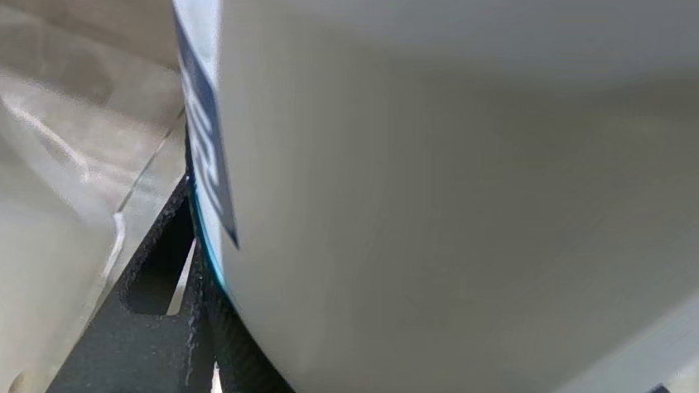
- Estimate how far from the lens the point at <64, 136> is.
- The camera is 417mm from the point at <64, 136>.
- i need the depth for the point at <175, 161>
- Around 434mm.
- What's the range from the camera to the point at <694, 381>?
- I'd estimate 368mm.
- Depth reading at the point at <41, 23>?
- 470mm.
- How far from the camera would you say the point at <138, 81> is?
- 459mm from the camera.
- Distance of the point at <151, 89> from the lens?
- Depth: 459mm.
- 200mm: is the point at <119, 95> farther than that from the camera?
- yes
